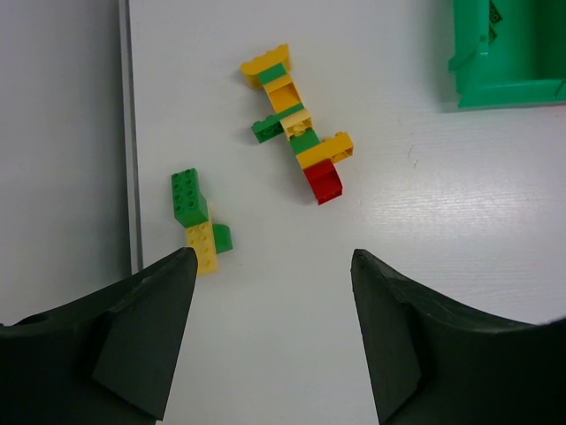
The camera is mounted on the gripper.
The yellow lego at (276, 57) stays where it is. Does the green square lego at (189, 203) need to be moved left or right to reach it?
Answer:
Right.
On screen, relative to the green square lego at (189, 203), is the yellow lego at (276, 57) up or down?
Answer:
Up.
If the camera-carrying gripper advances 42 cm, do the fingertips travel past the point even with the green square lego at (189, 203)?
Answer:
Yes.
